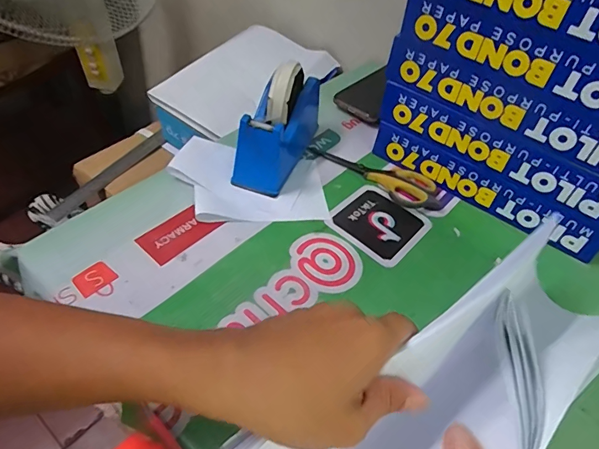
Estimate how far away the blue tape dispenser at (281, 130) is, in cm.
51.1
